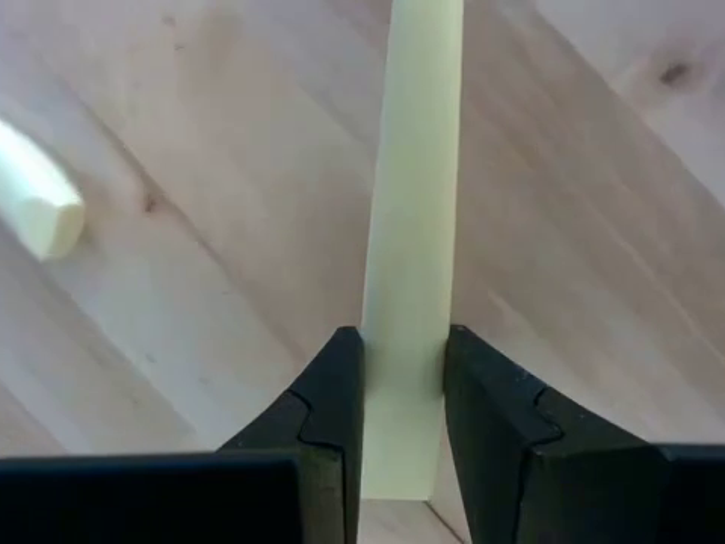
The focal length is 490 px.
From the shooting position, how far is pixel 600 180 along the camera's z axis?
98mm

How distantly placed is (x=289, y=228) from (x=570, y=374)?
2.84 inches

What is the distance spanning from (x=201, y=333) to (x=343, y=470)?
0.256ft

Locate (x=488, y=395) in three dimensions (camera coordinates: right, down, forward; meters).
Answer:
(0.020, 0.019, 0.077)

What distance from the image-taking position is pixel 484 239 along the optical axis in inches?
4.20

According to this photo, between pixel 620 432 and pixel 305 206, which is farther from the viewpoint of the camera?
pixel 305 206

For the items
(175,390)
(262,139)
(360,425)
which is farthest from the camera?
(175,390)

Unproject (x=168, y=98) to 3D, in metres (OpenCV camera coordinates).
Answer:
(-0.047, -0.042, 0.118)

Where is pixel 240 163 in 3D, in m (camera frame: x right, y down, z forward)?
(-0.029, -0.026, 0.117)

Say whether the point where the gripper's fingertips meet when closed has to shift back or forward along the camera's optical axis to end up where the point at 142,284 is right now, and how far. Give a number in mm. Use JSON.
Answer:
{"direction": "forward", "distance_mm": 24}

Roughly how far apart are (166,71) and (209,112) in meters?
0.01

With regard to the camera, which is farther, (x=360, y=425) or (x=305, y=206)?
(x=305, y=206)

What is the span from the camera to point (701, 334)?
10.0 cm

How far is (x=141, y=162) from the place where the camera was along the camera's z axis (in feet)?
0.41

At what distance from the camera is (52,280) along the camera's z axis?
0.14m

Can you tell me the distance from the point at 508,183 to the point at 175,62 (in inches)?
3.23

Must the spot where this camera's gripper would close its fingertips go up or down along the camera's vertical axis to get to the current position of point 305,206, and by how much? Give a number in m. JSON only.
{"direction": "up", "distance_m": 0.033}

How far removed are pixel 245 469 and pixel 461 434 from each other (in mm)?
66

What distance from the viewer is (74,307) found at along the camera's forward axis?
141 millimetres

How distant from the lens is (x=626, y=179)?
97mm

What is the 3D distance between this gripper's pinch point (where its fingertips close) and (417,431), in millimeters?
18

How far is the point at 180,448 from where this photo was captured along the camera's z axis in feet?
0.47

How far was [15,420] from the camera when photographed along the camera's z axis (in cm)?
15.9

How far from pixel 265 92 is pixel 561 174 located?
6.7 centimetres

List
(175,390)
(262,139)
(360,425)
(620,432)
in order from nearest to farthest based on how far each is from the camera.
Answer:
(620,432) < (360,425) < (262,139) < (175,390)

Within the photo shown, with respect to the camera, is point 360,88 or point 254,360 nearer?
point 360,88

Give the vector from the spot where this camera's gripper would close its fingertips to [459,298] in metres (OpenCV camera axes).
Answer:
(0.011, -0.012, 0.002)
